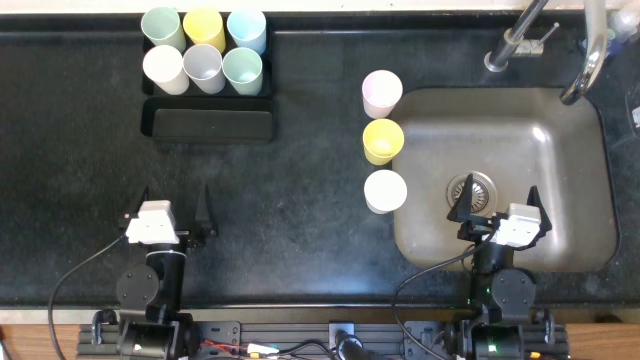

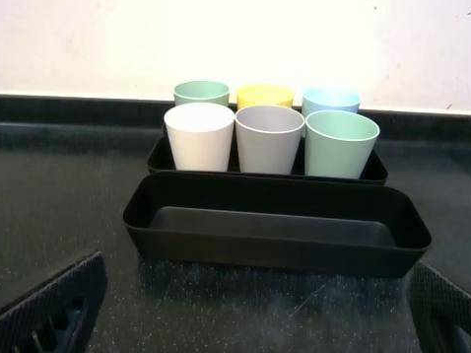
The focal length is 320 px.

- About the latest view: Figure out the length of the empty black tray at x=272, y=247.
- A ruler laid along the empty black tray at x=272, y=247 would read about 263 millimetres.
